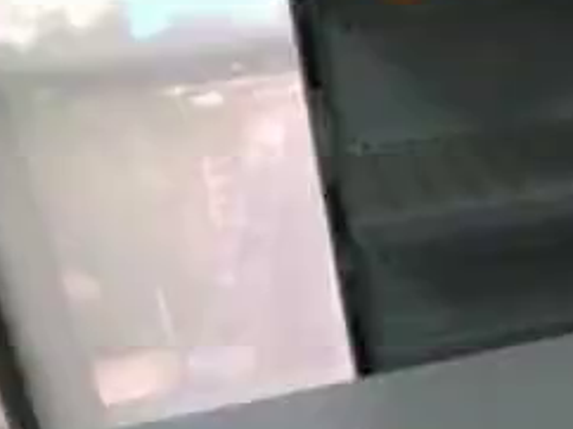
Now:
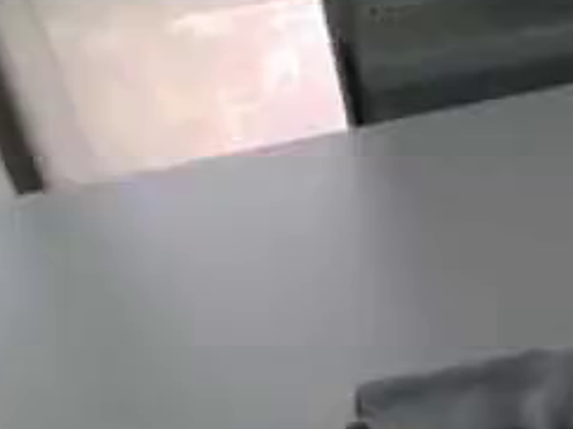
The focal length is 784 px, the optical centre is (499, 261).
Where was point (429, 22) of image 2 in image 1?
[427, 166]
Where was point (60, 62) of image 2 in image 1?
[30, 181]
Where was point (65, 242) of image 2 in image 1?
out of view
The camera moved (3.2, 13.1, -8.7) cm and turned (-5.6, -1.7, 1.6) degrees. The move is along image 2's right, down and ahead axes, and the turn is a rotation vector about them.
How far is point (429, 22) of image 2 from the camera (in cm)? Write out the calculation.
In image 1: (427, 166)
Lens distortion: small
Without the rotation = (427, 166) rotated by (5.6, 1.7, -1.6) degrees = (446, 89)
Parallax in y = 89 − 22 = 67 px
Pixels from centre = 89 − 261 = -172 px
Depth = (focal length × move down − pixels from centre × move ahead) / parallax = (784 × 13.1 − (-172) × (-8.7)) / 67 = (10270.4 − 1496.4) / 67 = 8774 / 67 = 131.0 cm
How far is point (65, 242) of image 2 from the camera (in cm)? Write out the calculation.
In image 1: out of view, so can't triangulate
Depth ≈ 45.2 cm
